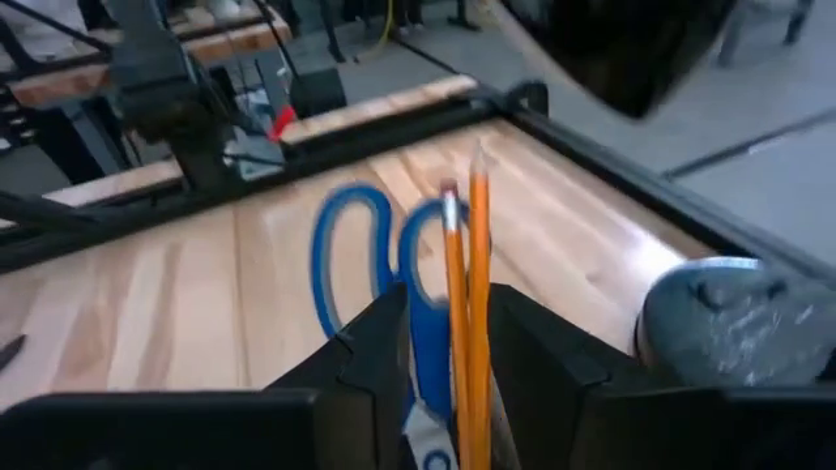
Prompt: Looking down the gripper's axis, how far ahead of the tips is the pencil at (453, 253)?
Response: 0.050 metres

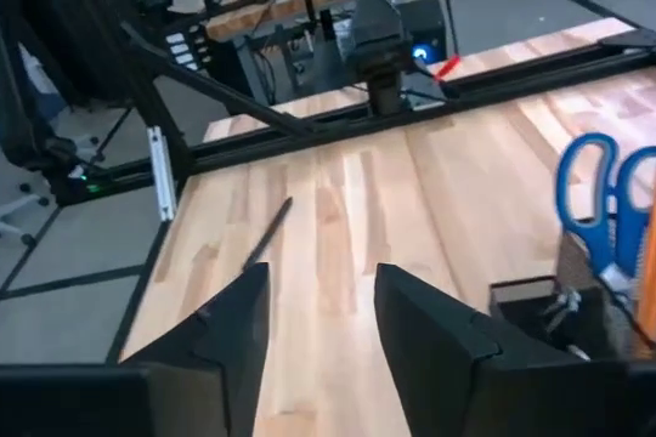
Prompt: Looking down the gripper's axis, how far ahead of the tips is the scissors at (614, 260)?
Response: 0.145 metres

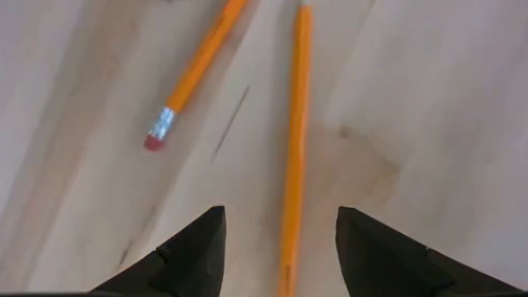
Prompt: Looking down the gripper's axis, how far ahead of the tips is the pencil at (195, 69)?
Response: 0.056 metres

